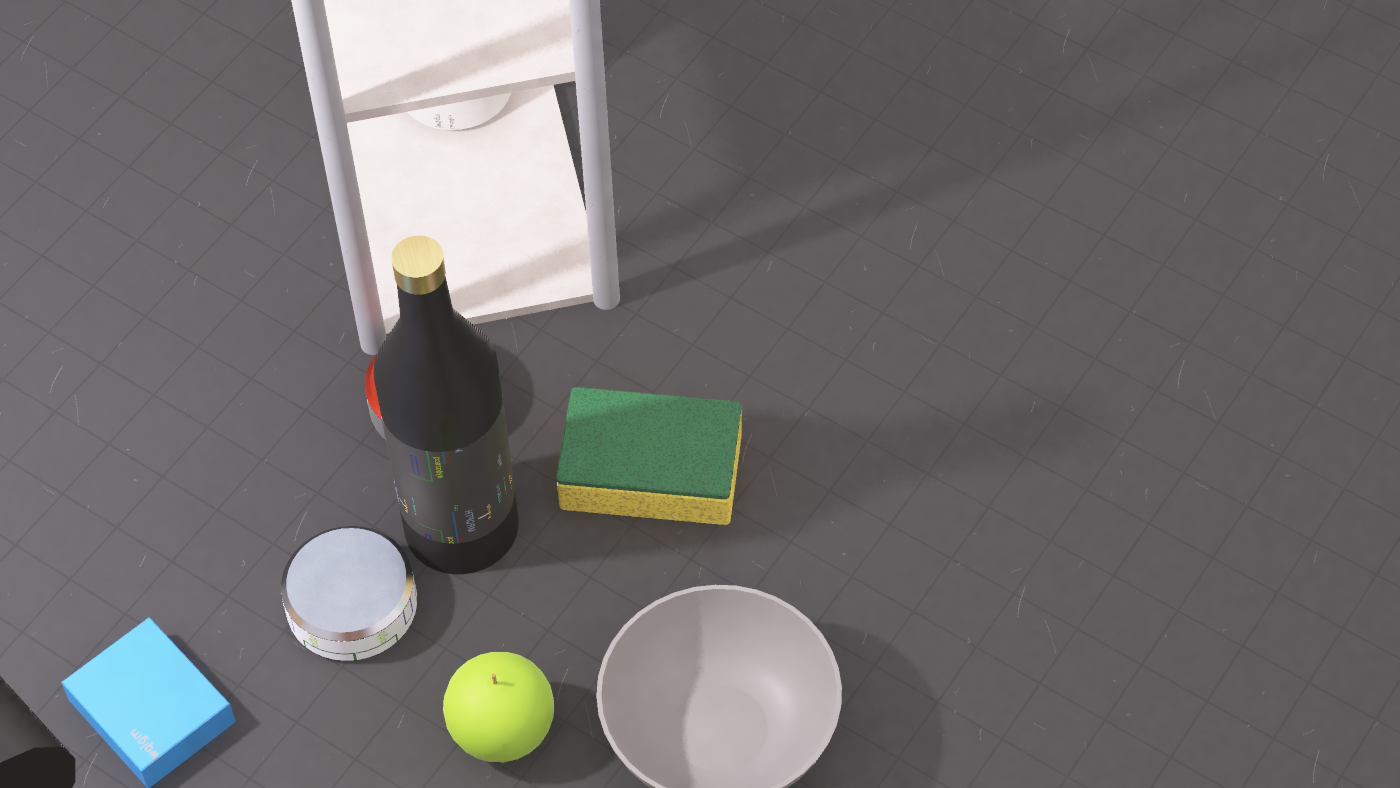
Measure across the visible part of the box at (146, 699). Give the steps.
True size ≈ 8.9 cm
Edge pixels: (103, 651), (194, 752)
Apparent size = sqrt((194 - 103)^2 + (752 - 651)^2) = 136 px
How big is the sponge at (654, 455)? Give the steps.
True size ≈ 11.6 cm
Edge pixels: (561, 447), (737, 463)
Apparent size = sqrt((737 - 561)^2 + (463 - 447)^2) = 177 px
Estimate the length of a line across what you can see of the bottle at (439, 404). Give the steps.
True size ≈ 7.4 cm
Edge pixels: (381, 413), (501, 396)
Apparent size = sqrt((501 - 381)^2 + (413 - 396)^2) = 121 px
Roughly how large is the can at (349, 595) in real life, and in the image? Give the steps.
True size ≈ 8.8 cm
Edge pixels: (336, 528), (362, 659)
Apparent size = sqrt((362 - 336)^2 + (659 - 528)^2) = 134 px
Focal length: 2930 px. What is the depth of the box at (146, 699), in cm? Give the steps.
Depth = focal length * true size / apparent size = 2930 * 8.9 / 136 = 191.7 cm
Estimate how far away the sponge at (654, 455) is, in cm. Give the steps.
Depth = focal length * true size / apparent size = 2930 * 11.6 / 177 = 192.0 cm
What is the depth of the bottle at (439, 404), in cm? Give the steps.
Depth = focal length * true size / apparent size = 2930 * 7.4 / 121 = 179.2 cm
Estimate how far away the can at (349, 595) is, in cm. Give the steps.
Depth = focal length * true size / apparent size = 2930 * 8.8 / 134 = 192.4 cm
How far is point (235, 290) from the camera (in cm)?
204.5
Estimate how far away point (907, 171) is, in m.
2.093
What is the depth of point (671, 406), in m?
1.939
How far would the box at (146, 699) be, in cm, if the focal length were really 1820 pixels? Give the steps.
Depth = focal length * true size / apparent size = 1820 * 8.9 / 136 = 119.1 cm
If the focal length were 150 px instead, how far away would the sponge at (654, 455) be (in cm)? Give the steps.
Depth = focal length * true size / apparent size = 150 * 11.6 / 177 = 9.8 cm
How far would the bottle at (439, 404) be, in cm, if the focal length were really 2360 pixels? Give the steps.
Depth = focal length * true size / apparent size = 2360 * 7.4 / 121 = 144.3 cm
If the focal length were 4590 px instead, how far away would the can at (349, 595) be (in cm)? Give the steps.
Depth = focal length * true size / apparent size = 4590 * 8.8 / 134 = 301.4 cm
